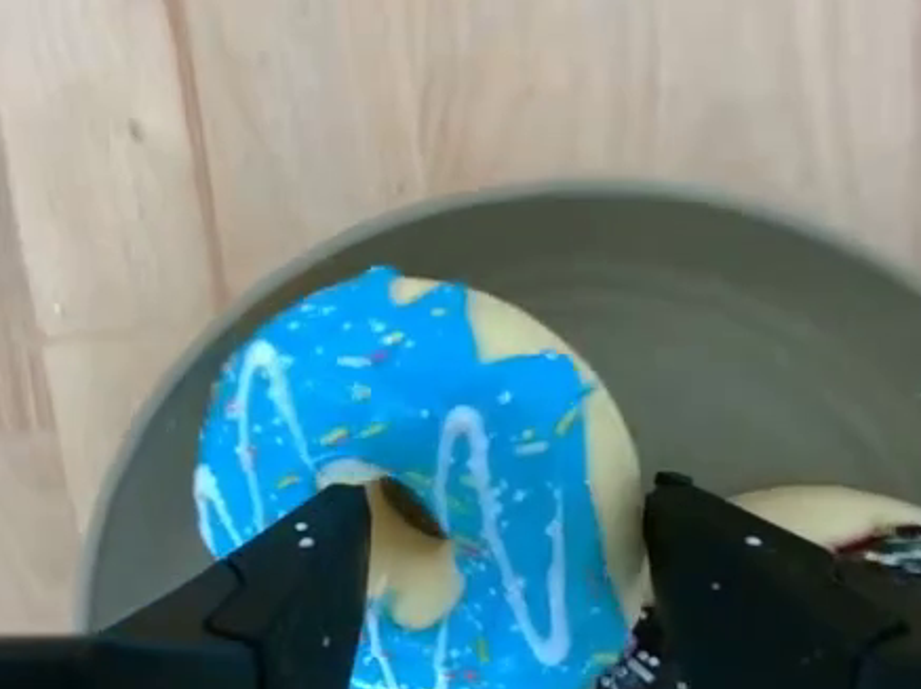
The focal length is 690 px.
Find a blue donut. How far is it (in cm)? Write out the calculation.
Location: (361, 382)
Edge pixels: (265, 324), (601, 670)
Apparent size = sqrt((601 - 265)**2 + (670 - 324)**2) = 482 px
Actual size ~ 7.5 cm
Distance from the camera = focal length * actual size / apparent size = 690 * 7.5 / 482 = 10.7 cm
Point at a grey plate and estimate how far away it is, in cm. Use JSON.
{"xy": [797, 369], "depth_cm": 12.9}
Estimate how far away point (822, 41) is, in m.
0.125
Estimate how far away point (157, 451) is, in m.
0.142
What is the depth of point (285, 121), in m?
0.140
